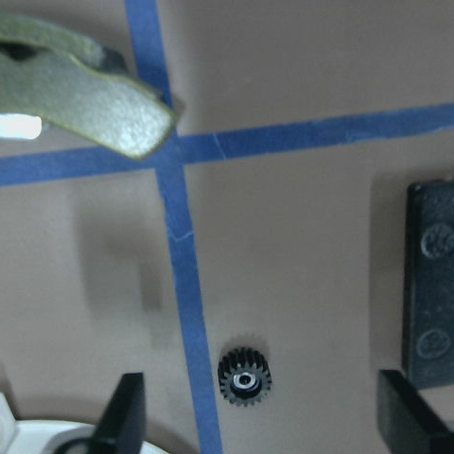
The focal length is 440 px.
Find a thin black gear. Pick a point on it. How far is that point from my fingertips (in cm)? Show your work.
Where the fingertips would meet: pixel (258, 386), depth ≈ 16.0 cm
Thin black gear: pixel (244, 373), depth ≈ 18.0 cm
Ahead = object depth - fingertip depth = 18.0 - 16.0 = 2.0 cm
Right of the fingertips ≈ -0.4 cm
Down from the fingertips ≈ 0.2 cm
Total distance = √(ahead² + right² + down²) = √(2.0² + (-0.4)² + 0.2²) = 2.0 cm
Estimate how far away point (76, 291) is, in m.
0.172
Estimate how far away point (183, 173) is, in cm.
16.0
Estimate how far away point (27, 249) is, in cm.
16.5
